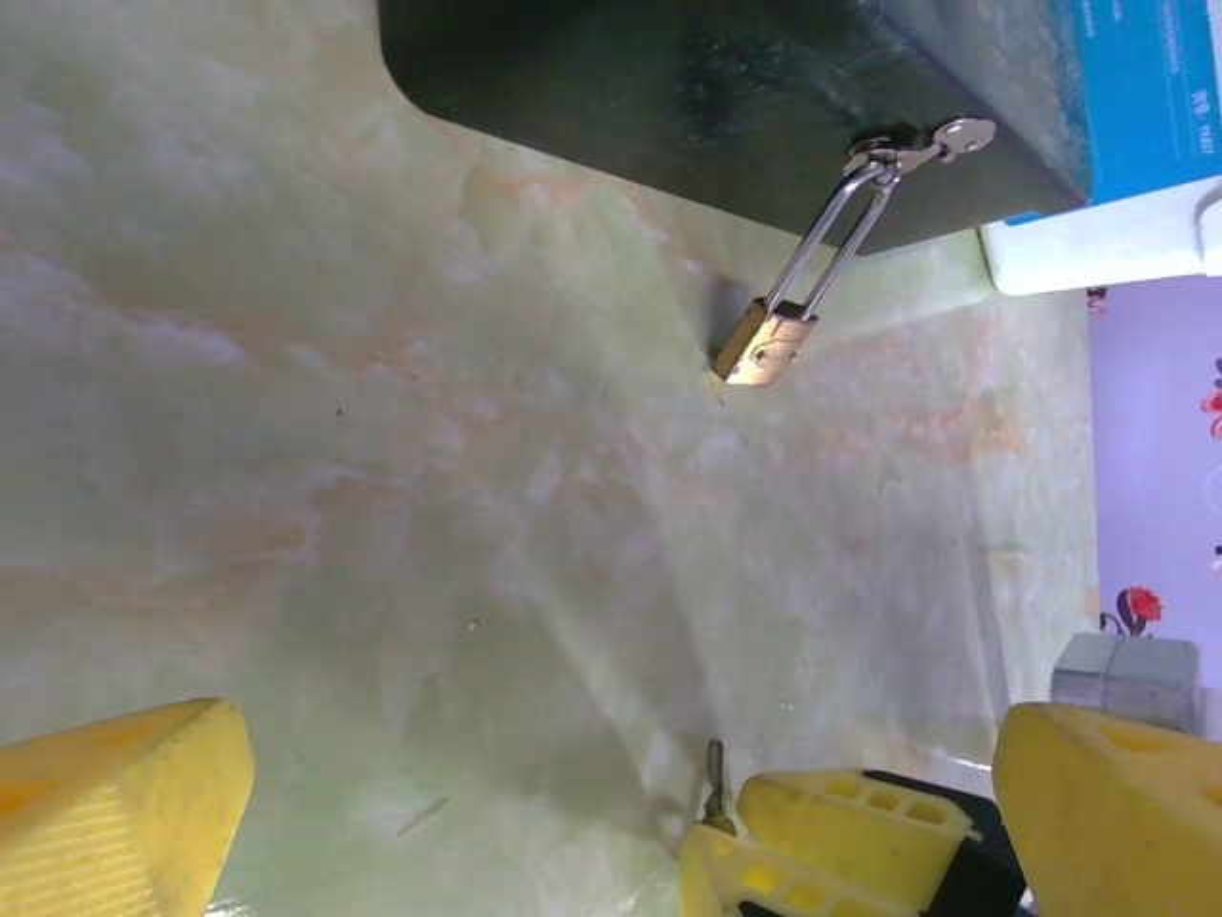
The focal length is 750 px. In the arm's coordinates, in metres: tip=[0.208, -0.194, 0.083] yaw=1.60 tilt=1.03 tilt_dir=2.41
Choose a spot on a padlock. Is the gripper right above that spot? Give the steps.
Padlock: at (764, 344)
Spot straight below the gripper: (342, 652)
Error right in the picture ≈ 0.117 m
Error up in the picture ≈ 0.085 m
Picture right, in the arm's axes = (cos(yaw), sin(yaw)) = (cos(1.60), sin(1.60)) = (-0.029, 1.000)
Picture up, in the arm's axes = (-sin(yaw), cos(yaw)) = (-1.000, -0.029)
Move = error right × picture right + error up × picture up = 0.117 × (-0.029, 1.000) + 0.085 × (-1.000, -0.029) = (-0.088, 0.115) m
New position = tip + move = (0.208, -0.194) + (-0.088, 0.115) = (0.120, -0.079) m
Length of the move = √((-0.088)² + 0.115²) = 0.145 m
Lined up (within 0.02 m)? 0.145 ≥ 0.02, so no
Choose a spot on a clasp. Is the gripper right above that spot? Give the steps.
Clasp: at (965, 136)
Spot straight below the gripper: (342, 652)
Error right in the picture ≈ 0.116 m
Error up in the picture ≈ 0.127 m
Picture right, in the arm's axes = (cos(yaw), sin(yaw)) = (cos(1.60), sin(1.60)) = (-0.029, 1.000)
Picture up, in the arm's axes = (-sin(yaw), cos(yaw)) = (-1.000, -0.029)
Move = error right × picture right + error up × picture up = 0.116 × (-0.029, 1.000) + 0.127 × (-1.000, -0.029) = (-0.130, 0.112) m
New position = tip + move = (0.208, -0.194) + (-0.130, 0.112) = (0.078, -0.082) m
Length of the move = √((-0.130)² + 0.112²) = 0.172 m
Lined up (within 0.02 m)? 0.172 ≥ 0.02, so no
